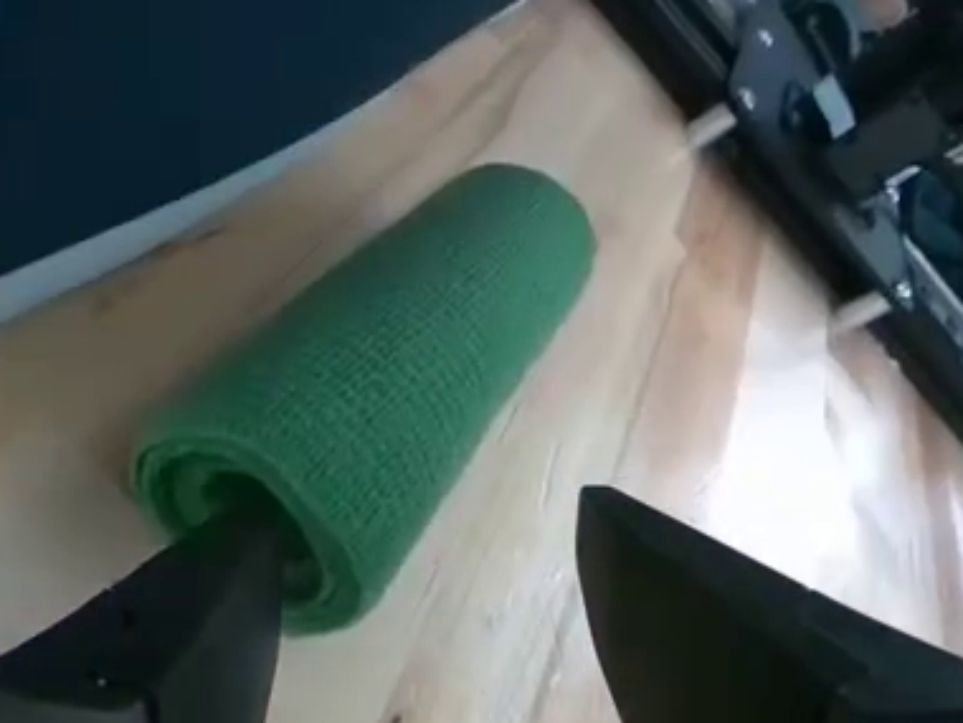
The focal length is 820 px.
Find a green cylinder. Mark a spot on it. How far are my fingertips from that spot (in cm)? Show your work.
Where the fingertips would meet: pixel (444, 525), depth ~ 11.0 cm
Green cylinder: pixel (376, 386), depth ~ 11.2 cm
Forward = object depth - fingertip depth = 11.2 - 11.0 = 0.2 cm
Right of the fingertips ~ -0.9 cm
Down from the fingertips ~ -1.8 cm
Total distance = sqrt(forward**2 + right**2 + down**2) = sqrt(0.2**2 + (-0.9)**2 + (-1.8)**2) = 2.0 cm
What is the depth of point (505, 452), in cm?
16.9
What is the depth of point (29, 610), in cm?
10.0
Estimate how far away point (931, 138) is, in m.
0.325
